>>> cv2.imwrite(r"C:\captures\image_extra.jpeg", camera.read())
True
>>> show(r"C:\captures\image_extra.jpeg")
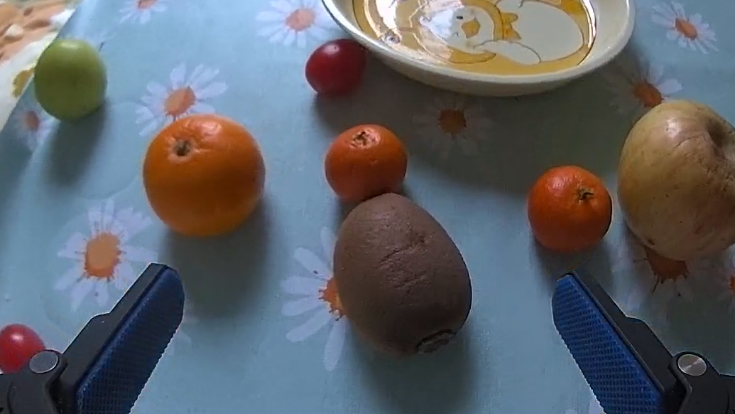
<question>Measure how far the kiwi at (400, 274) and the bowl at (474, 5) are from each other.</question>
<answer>About 19.1 centimeters apart.</answer>
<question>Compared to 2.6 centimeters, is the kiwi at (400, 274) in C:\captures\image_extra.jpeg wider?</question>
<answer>yes</answer>
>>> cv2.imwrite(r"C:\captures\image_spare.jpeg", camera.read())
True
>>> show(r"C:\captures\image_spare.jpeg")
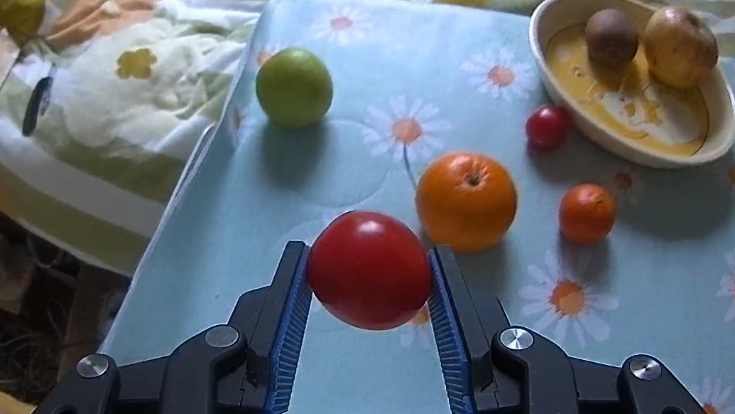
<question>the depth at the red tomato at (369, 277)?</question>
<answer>About 9.9 centimeters.</answer>
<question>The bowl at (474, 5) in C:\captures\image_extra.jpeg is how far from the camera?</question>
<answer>Around 27.0 centimeters.</answer>
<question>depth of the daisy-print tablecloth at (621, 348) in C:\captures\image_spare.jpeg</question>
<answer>The depth is 20.4 centimeters.</answer>
